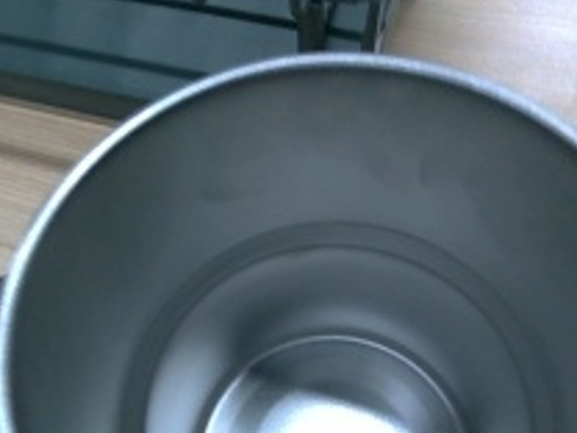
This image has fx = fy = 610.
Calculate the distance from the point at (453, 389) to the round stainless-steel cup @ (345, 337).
around 0.022 m

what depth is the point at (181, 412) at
around 0.100 m

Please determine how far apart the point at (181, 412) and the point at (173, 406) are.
around 0.003 m

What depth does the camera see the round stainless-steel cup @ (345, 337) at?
around 0.112 m

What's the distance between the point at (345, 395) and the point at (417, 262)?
around 0.036 m

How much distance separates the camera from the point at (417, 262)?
around 0.095 m

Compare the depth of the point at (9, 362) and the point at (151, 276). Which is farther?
the point at (151, 276)

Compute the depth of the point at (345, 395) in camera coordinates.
around 0.115 m

